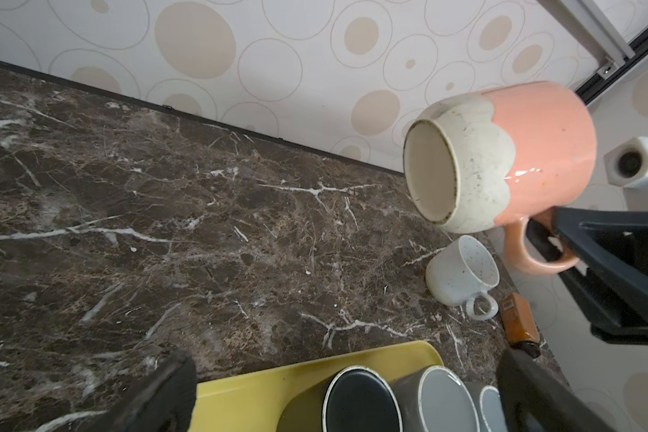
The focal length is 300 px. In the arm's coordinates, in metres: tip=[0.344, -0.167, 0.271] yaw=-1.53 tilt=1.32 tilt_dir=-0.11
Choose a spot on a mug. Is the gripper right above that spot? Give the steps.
Mug: at (529, 151)
Spot straight below the gripper: below the picture
Gap right in the picture ~ 0.089 m
Gap up in the picture ~ 0.107 m
Picture right, in the arm's axes = (cos(yaw), sin(yaw)) = (cos(-1.53), sin(-1.53)) = (0.041, -0.999)
Picture up, in the arm's axes = (-sin(yaw), cos(yaw)) = (0.999, 0.041)
Move = gap right * picture right + gap up * picture up = 0.089 * (0.041, -0.999) + 0.107 * (0.999, 0.041) = (0.111, -0.085) m
Target = tip + move = (0.344, -0.167) + (0.111, -0.085) = (0.455, -0.252) m
Distance to move = sqrt(0.111**2 + (-0.085)**2) = 0.140 m
Lined up (within 0.02 m)? 0.140 >= 0.02, so no
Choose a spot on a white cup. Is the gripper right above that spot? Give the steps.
White cup: at (463, 271)
Spot straight below the gripper: below the picture
Gap right in the picture ~ 0.318 m
Gap up in the picture ~ 0.239 m
Picture right, in the arm's axes = (cos(yaw), sin(yaw)) = (cos(-1.53), sin(-1.53)) = (0.041, -0.999)
Picture up, in the arm's axes = (-sin(yaw), cos(yaw)) = (0.999, 0.041)
Move = gap right * picture right + gap up * picture up = 0.318 * (0.041, -0.999) + 0.239 * (0.999, 0.041) = (0.252, -0.308) m
Target = tip + move = (0.344, -0.167) + (0.252, -0.308) = (0.596, -0.475) m
Distance to move = sqrt(0.252**2 + (-0.308)**2) = 0.398 m
Lined up (within 0.02 m)? 0.398 >= 0.02, so no
